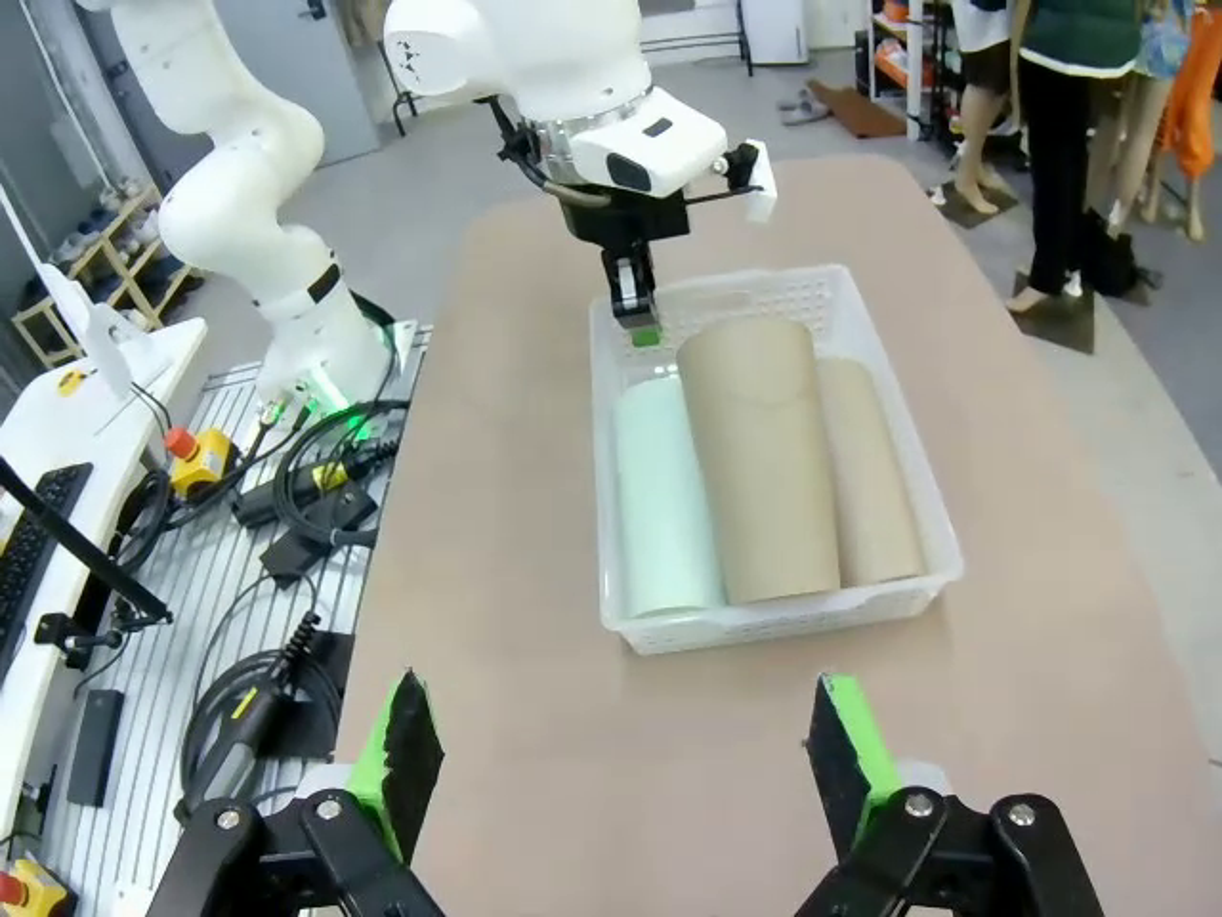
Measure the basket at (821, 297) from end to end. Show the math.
Actual size ≈ 21.1 cm
Endpoints: (597, 477), (917, 434)
Apparent size = sqrt((917 - 597)^2 + (477 - 434)^2) = 323 px
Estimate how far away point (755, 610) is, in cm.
37.8
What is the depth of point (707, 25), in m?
3.164
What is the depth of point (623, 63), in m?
0.346
